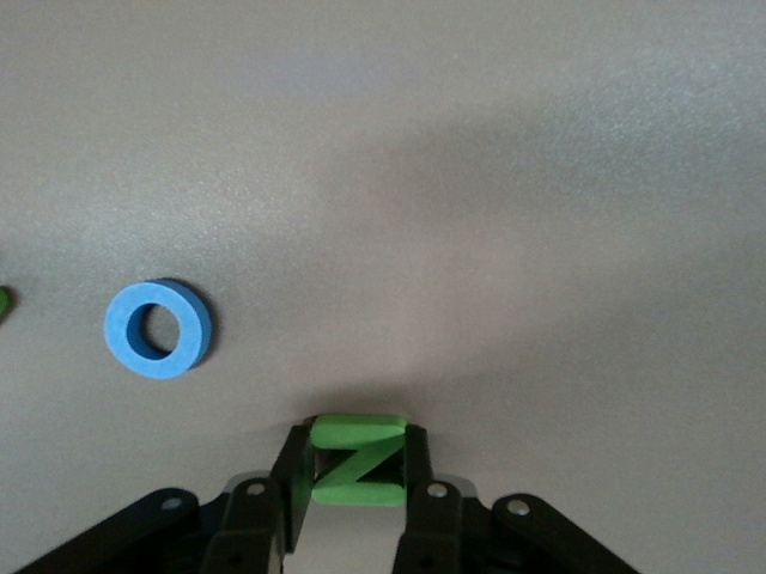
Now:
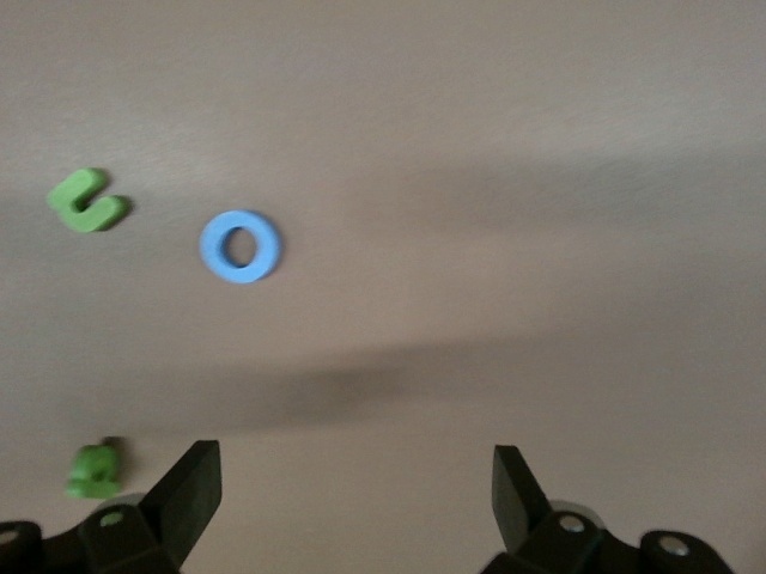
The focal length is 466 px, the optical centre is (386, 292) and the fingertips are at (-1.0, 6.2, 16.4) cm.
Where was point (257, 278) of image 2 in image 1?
[187, 367]
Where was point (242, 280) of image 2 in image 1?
[167, 374]
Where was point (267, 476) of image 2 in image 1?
out of view
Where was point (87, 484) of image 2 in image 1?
out of view
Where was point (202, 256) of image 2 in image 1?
[111, 350]
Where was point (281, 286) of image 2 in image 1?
[219, 373]
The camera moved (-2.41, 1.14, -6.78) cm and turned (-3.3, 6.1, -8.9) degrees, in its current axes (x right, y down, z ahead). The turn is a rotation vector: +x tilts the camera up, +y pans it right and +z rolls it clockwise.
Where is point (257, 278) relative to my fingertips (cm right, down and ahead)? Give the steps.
Same point in image 1: (187, 367)
Lens distortion: small
With the camera's turn undone = (187, 367) rotated by (3.3, -6.1, 8.9) degrees = (119, 306)
Disparity in x = 119 - 257 = -138 px
Pixels from centre = 119 - 386 = -267 px
Depth = (focal length * move right - pixels from centre * move ahead) / disparity = (466 * (-2.41) - (-267) * (-6.78)) / (-138) = (-1123.06 - 1810.26) / (-138) = -2933.32 / (-138) = 21.3 cm
Right of the camera = (x - centre x) * depth / focal length = (257 - 386) * 21.3 / 466 = -5.9 cm
Down from the camera = (y - centre y) * depth / focal length = (278 - 292) * 21.3 / 466 = -0.6 cm
From the fingertips = (right, down, depth) - fingertips = (-5.9, -0.6, 21.3) - (-1.0, 6.2, 16.4) = (-4.9, -6.8, 4.9) cm
Between the fingers? no
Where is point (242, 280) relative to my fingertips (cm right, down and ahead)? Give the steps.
Same point in image 1: (167, 374)
Lens distortion: small
With the camera's turn undone = (167, 374) rotated by (3.3, -6.1, 8.9) degrees = (96, 310)
Disparity in x = 96 - 242 = -146 px
Pixels from centre = 96 - 386 = -290 px
Depth = (focal length * move right - pixels from centre * move ahead) / disparity = (466 * (-2.41) - (-290) * (-6.78)) / (-146) = (-1123.06 - 1966.2) / (-146) = -3089.26 / (-146) = 21.2 cm
Right of the camera = (x - centre x) * depth / focal length = (242 - 386) * 21.2 / 466 = -6.6 cm
Down from the camera = (y - centre y) * depth / focal length = (280 - 292) * 21.2 / 466 = -0.5 cm
From the fingertips = (right, down, depth) - fingertips = (-6.6, -0.5, 21.2) - (-1.0, 6.2, 16.4) = (-5.6, -6.7, 4.8) cm
Between the fingers? no
